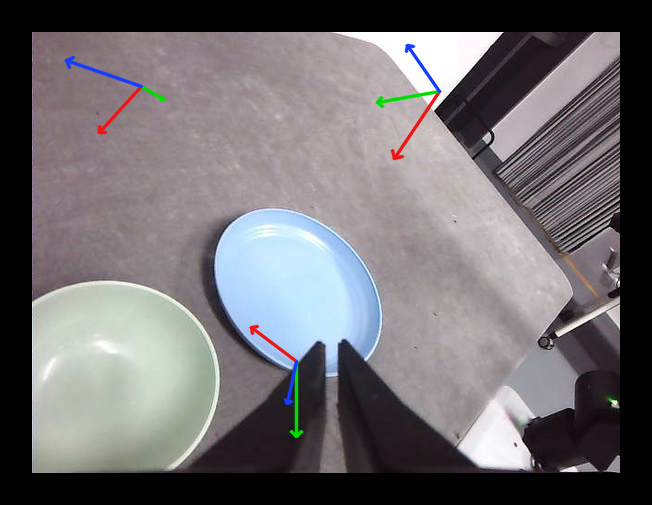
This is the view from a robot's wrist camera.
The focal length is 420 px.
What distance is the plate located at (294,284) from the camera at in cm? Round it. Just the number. 46
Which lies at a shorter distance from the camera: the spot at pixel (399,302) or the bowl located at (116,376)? bowl located at (116,376)
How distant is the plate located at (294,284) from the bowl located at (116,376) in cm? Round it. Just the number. 20
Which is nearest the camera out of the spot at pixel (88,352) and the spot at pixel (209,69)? spot at pixel (88,352)
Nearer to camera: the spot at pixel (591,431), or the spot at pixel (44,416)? spot at pixel (44,416)
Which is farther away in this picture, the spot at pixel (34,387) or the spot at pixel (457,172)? spot at pixel (457,172)
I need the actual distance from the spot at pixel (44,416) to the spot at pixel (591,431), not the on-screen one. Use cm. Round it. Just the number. 51
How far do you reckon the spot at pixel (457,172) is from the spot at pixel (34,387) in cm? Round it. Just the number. 85
